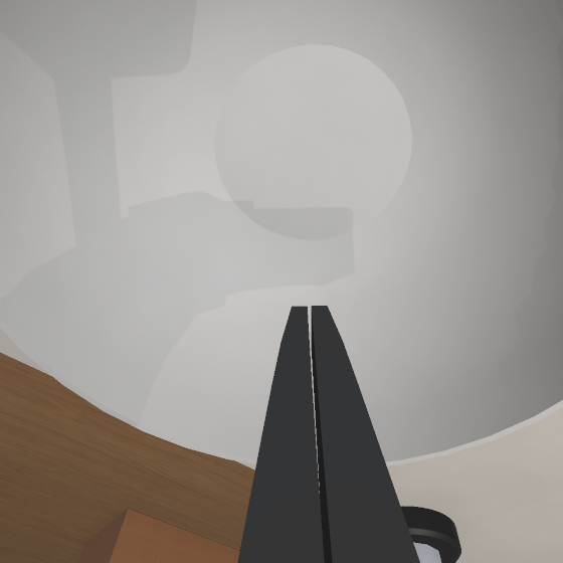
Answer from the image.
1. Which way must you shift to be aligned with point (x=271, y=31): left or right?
Left
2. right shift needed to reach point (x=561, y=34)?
Yes
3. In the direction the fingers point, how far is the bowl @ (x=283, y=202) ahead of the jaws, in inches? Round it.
3 in
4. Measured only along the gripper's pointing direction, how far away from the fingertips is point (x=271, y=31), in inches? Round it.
3 in
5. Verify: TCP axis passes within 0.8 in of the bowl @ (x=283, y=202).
Yes
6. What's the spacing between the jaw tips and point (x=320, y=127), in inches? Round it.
3 in
